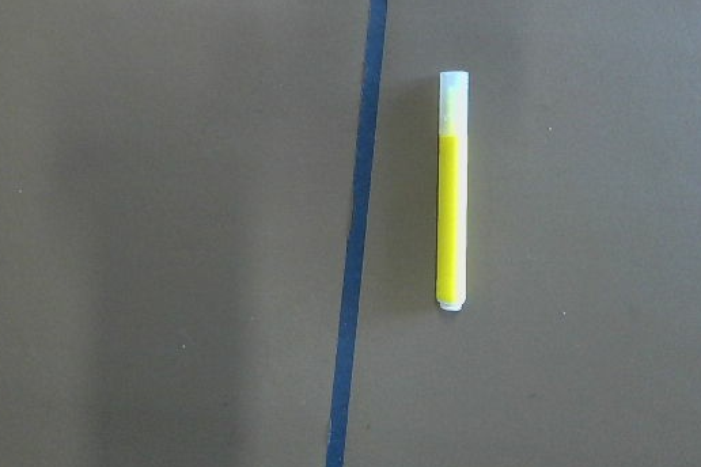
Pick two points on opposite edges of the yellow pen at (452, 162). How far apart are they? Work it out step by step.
True span ≈ 13.2 cm
Endpoints: (450, 310), (454, 72)
Span in pixels = √((454 − 450)² + (310 − 72)²) = 238 px
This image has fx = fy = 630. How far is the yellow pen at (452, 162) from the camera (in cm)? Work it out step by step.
Depth = focal length × true span / span in pixels = 630 × 13.2 / 238 = 34.9 cm
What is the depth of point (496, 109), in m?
0.36
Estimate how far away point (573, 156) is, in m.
0.35
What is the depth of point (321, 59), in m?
0.36
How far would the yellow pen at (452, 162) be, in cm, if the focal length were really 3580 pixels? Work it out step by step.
Depth = focal length × true span / span in pixels = 3580 × 13.2 / 238 = 198.6 cm
